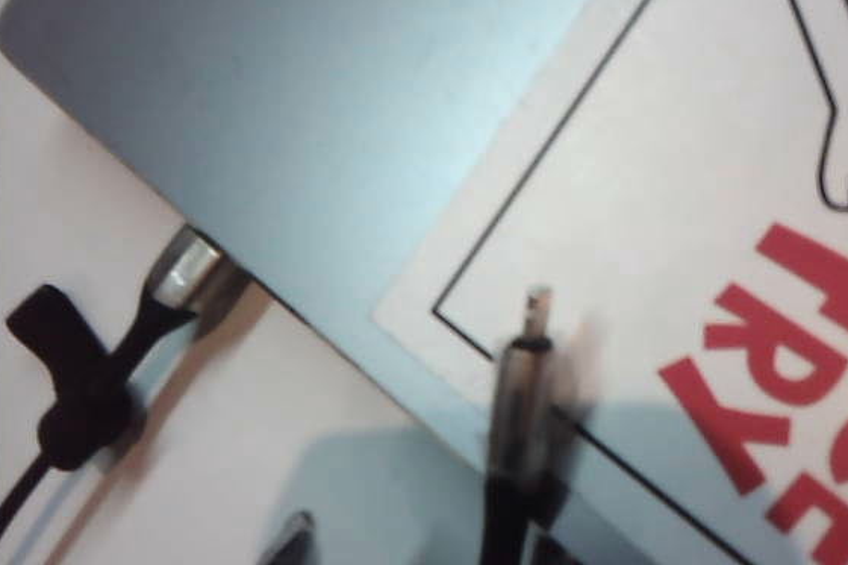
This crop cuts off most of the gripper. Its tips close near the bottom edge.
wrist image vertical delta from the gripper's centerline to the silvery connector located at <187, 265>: Up 1.5 centimeters.
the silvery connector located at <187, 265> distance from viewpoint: 13.5 centimeters.
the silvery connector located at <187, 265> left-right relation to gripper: Left.
